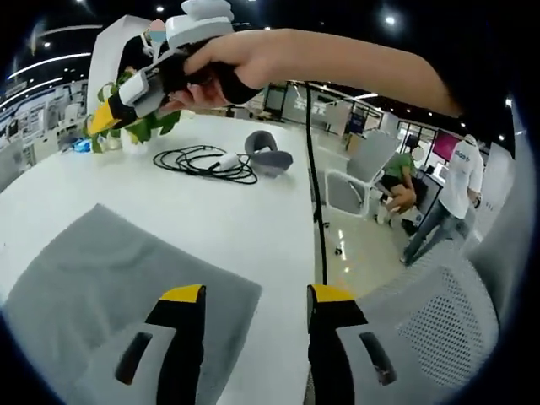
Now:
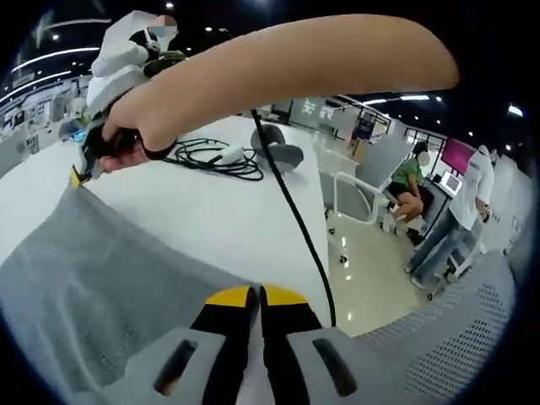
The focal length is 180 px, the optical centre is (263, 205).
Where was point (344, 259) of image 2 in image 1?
[339, 251]
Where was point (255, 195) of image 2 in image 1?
[251, 198]
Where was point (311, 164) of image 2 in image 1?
[302, 164]
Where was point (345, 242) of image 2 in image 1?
[342, 235]
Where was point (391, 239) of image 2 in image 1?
[386, 230]
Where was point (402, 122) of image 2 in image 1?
[394, 115]
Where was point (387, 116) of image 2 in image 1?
[379, 109]
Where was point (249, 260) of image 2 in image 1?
[249, 254]
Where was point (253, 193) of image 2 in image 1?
[249, 196]
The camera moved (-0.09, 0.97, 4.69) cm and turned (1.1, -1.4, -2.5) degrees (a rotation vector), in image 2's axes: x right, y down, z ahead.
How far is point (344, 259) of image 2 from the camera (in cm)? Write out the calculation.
Match in image 1: (339, 251)
Lens distortion: too large to triangulate
Depth by eye ≈ 134.1 cm
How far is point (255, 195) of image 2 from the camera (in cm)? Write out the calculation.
Match in image 1: (251, 198)
Lens distortion: small
Corrected for the turn = (251, 198) rotated by (-1.1, 1.4, 2.5) degrees = (256, 201)
Shift in y = 201 − 195 = 6 px, too small to triangulate
Depth by eye ≈ 32.6 cm
